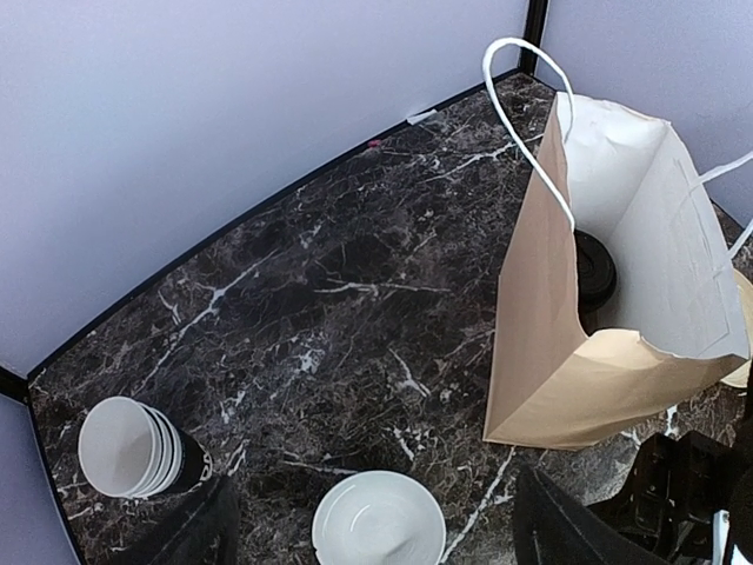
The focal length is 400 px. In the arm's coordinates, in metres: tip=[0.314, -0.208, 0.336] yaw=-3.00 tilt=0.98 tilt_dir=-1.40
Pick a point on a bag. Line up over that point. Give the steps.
Bag: at (620, 177)
Spot straight below the gripper: (390, 507)
Gap right in the picture: about 0.226 m
Gap up in the picture: about 0.247 m
Picture right, in the arm's axes = (cos(yaw), sin(yaw)) = (cos(-3.00), sin(-3.00)) = (-0.990, -0.141)
Picture up, in the arm's axes = (-sin(yaw), cos(yaw)) = (0.141, -0.990)
Move = gap right * picture right + gap up * picture up = 0.226 * (-0.990, -0.141) + 0.247 * (0.141, -0.990) = (-0.189, -0.276) m
Target = tip + move = (0.314, -0.208) + (-0.189, -0.276) = (0.125, -0.484) m
Length of the move = sqrt((-0.189)^2 + (-0.276)^2) = 0.335 m
Lined up already (within 0.02 m)? 0.335 >= 0.02, so no
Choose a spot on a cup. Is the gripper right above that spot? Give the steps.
Cup: at (134, 456)
Spot straight below the gripper: (390, 507)
Gap right in the picture: about -0.206 m
Gap up in the picture: about 0.023 m
Picture right, in the arm's axes = (cos(yaw), sin(yaw)) = (cos(-3.00), sin(-3.00)) = (-0.990, -0.141)
Picture up, in the arm's axes = (-sin(yaw), cos(yaw)) = (0.141, -0.990)
Move = gap right * picture right + gap up * picture up = -0.206 * (-0.990, -0.141) + 0.023 * (0.141, -0.990) = (0.207, 0.006) m
Target = tip + move = (0.314, -0.208) + (0.207, 0.006) = (0.521, -0.202) m
Length of the move = sqrt(0.207^2 + 0.006^2) = 0.207 m
Lined up (within 0.02 m)? 0.207 >= 0.02, so no
